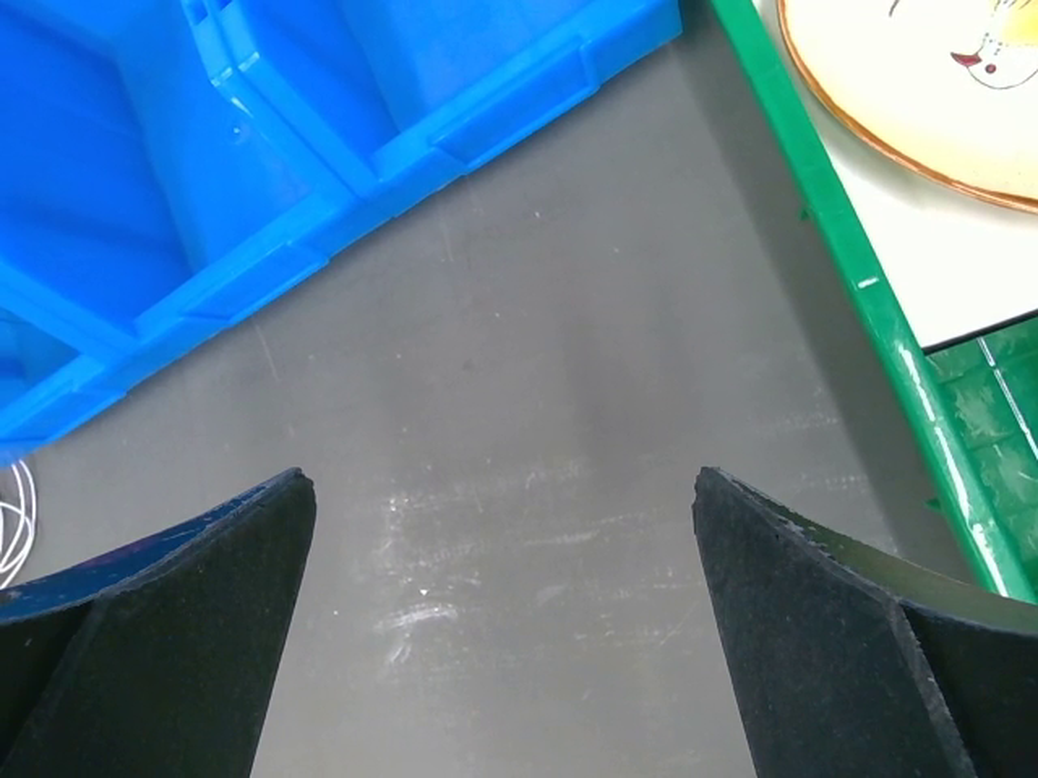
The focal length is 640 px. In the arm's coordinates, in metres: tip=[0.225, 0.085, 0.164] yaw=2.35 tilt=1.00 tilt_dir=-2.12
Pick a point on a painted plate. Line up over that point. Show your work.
Painted plate: pixel (931, 80)
Going straight down, the gripper lands at: (625, 465)
Offset right in the picture ~ 0.122 m
Offset up in the picture ~ 0.144 m
Picture right, in the arm's axes = (cos(yaw), sin(yaw)) = (cos(2.35), sin(2.35)) = (-0.703, 0.711)
Picture up, in the arm's axes = (-sin(yaw), cos(yaw)) = (-0.711, -0.703)
Move = offset right * picture right + offset up * picture up = 0.122 * (-0.703, 0.711) + 0.144 * (-0.711, -0.703) = (-0.188, -0.014) m
Goal = tip + move = (0.225, 0.085) + (-0.188, -0.014) = (0.037, 0.071) m
Distance to move = sqrt((-0.188)**2 + (-0.014)**2) = 0.189 m
Lined up to begin with (within 0.02 m)? 0.189 >= 0.02, so no
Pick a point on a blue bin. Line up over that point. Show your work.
Blue bin: pixel (200, 146)
Going straight down, the gripper lands at: (625, 465)
Offset right in the picture ~ -0.247 m
Offset up in the picture ~ 0.185 m
Picture right, in the arm's axes = (cos(yaw), sin(yaw)) = (cos(2.35), sin(2.35)) = (-0.703, 0.711)
Picture up, in the arm's axes = (-sin(yaw), cos(yaw)) = (-0.711, -0.703)
Move = offset right * picture right + offset up * picture up = -0.247 * (-0.703, 0.711) + 0.185 * (-0.711, -0.703) = (0.042, -0.306) m
Goal = tip + move = (0.225, 0.085) + (0.042, -0.306) = (0.267, -0.221) m
Distance to move = sqrt(0.042**2 + (-0.306)**2) = 0.309 m
Lined up to begin with (within 0.02 m)? 0.309 >= 0.02, so no
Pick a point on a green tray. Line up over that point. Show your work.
Green tray: pixel (967, 396)
Going straight down, the gripper lands at: (625, 465)
Offset right in the picture ~ 0.136 m
Offset up in the picture ~ 0.028 m
Picture right, in the arm's axes = (cos(yaw), sin(yaw)) = (cos(2.35), sin(2.35)) = (-0.703, 0.711)
Picture up, in the arm's axes = (-sin(yaw), cos(yaw)) = (-0.711, -0.703)
Move = offset right * picture right + offset up * picture up = 0.136 * (-0.703, 0.711) + 0.028 * (-0.711, -0.703) = (-0.116, 0.077) m
Goal = tip + move = (0.225, 0.085) + (-0.116, 0.077) = (0.109, 0.162) m
Distance to move = sqrt((-0.116)**2 + 0.077**2) = 0.139 m
Lined up to begin with (within 0.02 m)? 0.139 >= 0.02, so no
